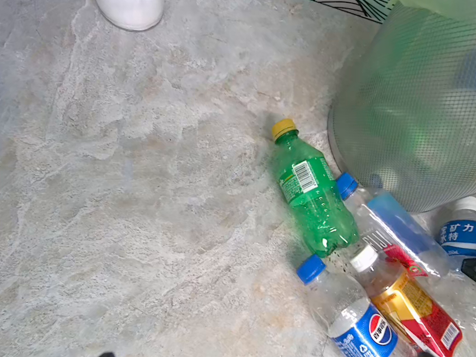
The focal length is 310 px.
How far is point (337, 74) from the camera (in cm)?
49.0
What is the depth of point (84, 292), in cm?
29.3
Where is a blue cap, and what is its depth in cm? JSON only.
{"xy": [313, 265], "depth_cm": 32.8}
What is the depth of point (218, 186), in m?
0.368
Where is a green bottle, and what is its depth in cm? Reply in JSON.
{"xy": [301, 168], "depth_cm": 34.3}
